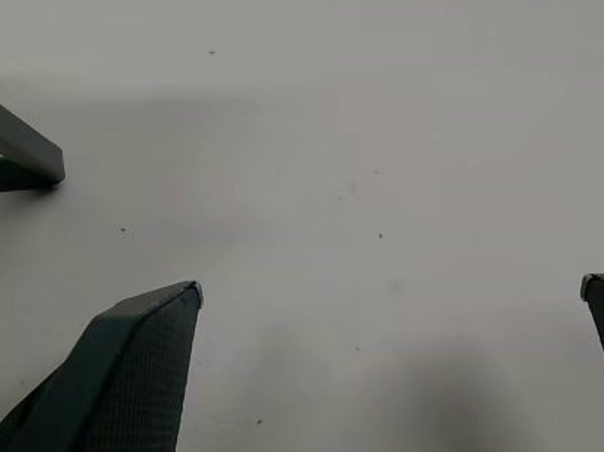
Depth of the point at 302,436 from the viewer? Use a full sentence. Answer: Measured from the camera, the point at 302,436 is 12.4 centimetres away.
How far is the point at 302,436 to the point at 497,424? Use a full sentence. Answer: The point at 302,436 and the point at 497,424 are 4.3 centimetres apart.
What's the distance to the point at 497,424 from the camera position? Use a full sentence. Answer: From where the picture was taken, the point at 497,424 is about 12.6 centimetres away.
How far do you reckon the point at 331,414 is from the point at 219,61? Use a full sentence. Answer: The distance from the point at 331,414 to the point at 219,61 is 19.0 centimetres.
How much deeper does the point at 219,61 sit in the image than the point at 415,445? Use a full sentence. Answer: Relative to the camera, the point at 219,61 is deeper than the point at 415,445 by 14.9 centimetres.
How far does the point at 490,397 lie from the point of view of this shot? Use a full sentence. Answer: Relative to the camera, the point at 490,397 sits at a depth of 13.2 centimetres.
